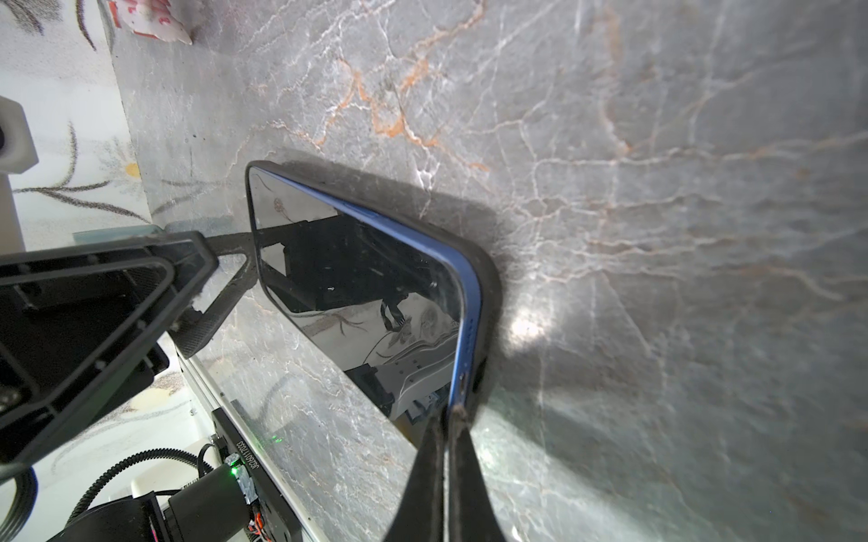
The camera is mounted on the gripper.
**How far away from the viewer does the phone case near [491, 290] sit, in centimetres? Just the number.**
9.0

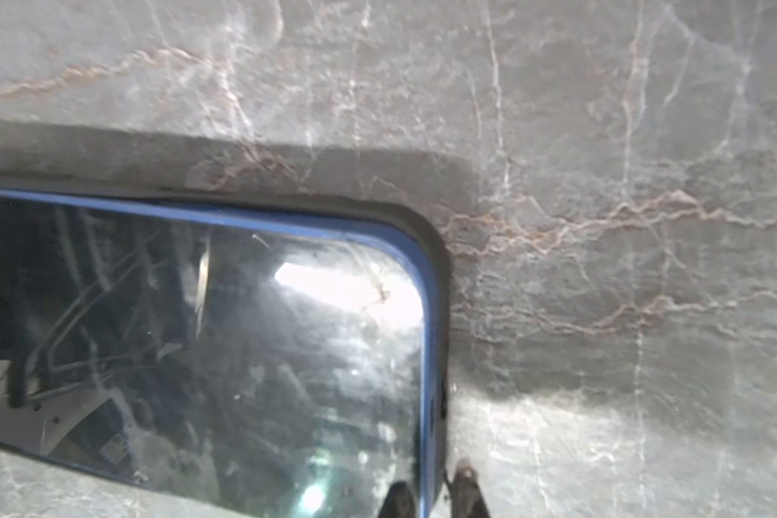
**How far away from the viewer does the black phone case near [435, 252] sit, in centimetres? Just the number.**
10.0

